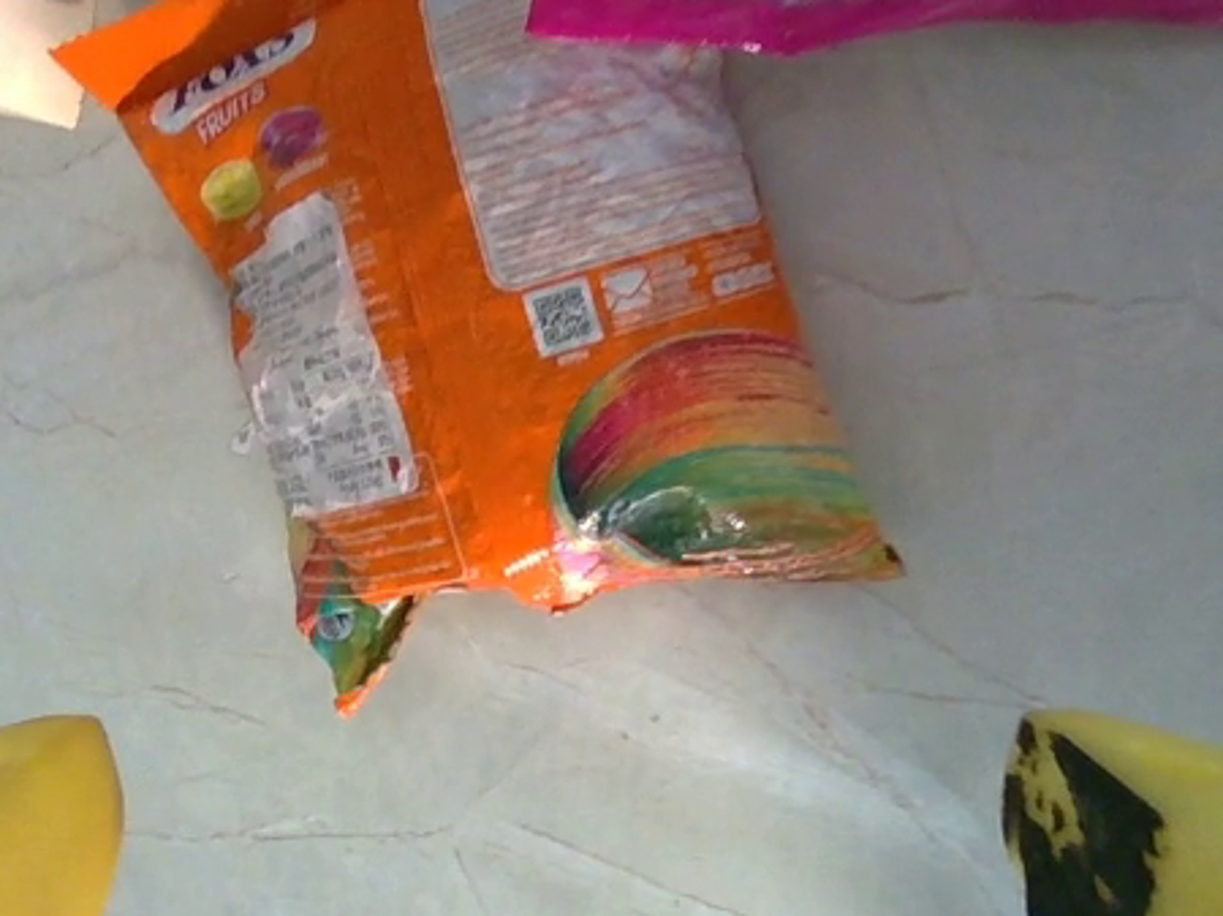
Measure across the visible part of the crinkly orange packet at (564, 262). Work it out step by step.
Real size: about 10.7 cm
Opposite edges: (252, 397), (751, 183)
Apparent size = sqrt((751 - 252)^2 + (397 - 183)^2) = 543 px
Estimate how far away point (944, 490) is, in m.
0.214
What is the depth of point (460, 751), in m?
0.249
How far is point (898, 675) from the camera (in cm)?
22.0
